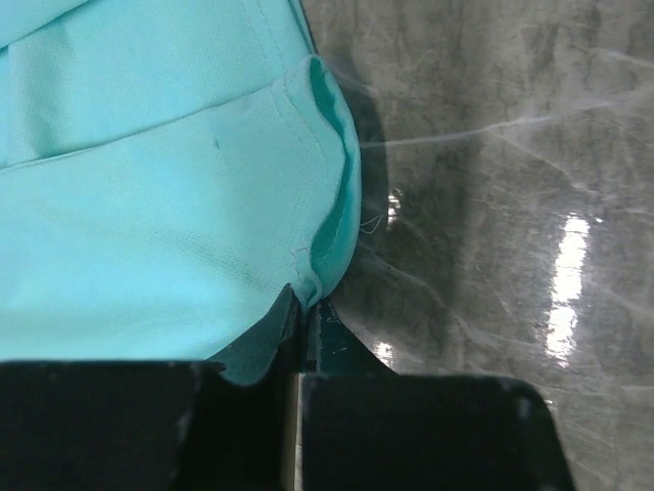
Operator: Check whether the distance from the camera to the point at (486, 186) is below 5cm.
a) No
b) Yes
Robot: a) No
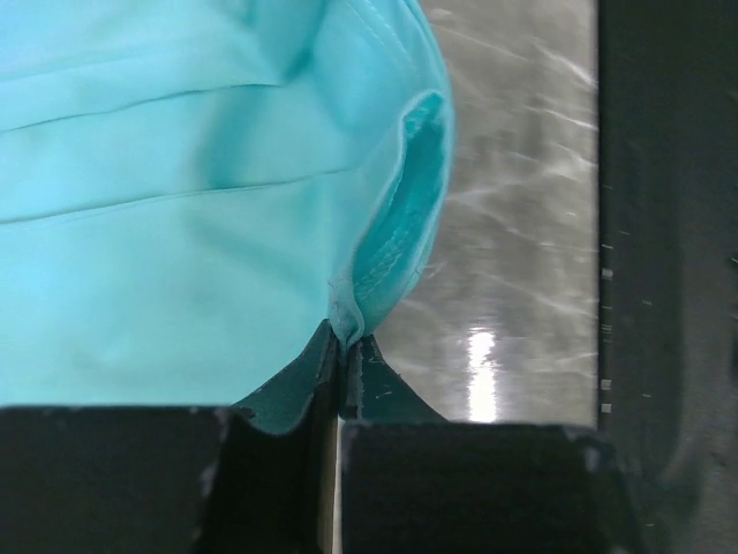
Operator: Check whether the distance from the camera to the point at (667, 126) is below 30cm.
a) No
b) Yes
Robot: b) Yes
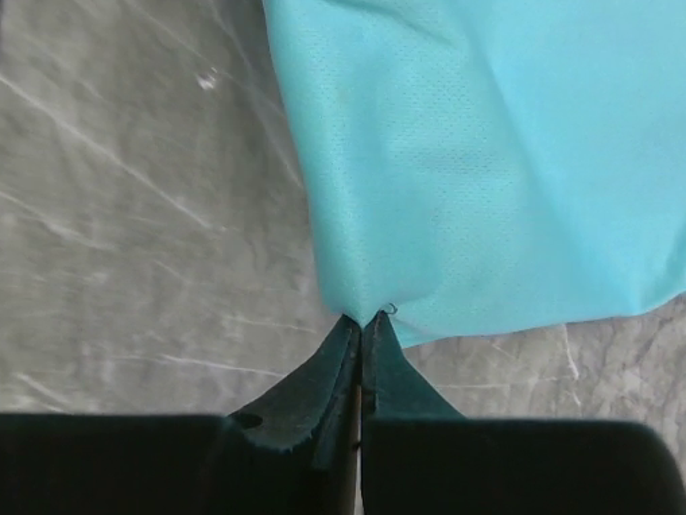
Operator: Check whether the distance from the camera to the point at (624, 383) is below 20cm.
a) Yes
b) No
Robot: b) No
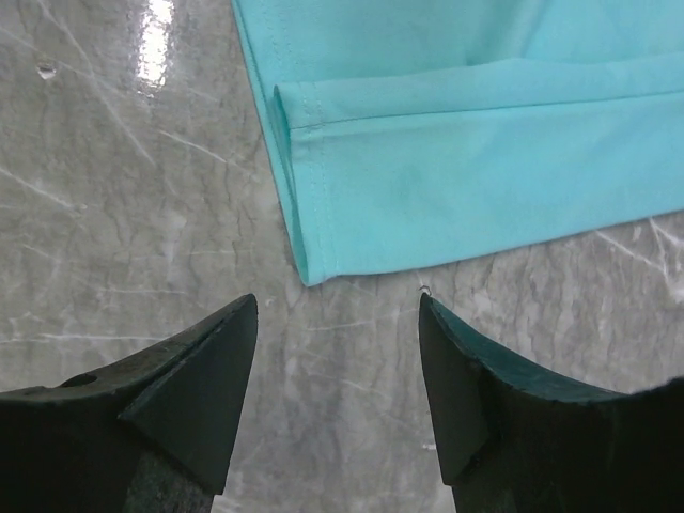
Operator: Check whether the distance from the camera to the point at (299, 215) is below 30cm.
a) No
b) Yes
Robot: b) Yes
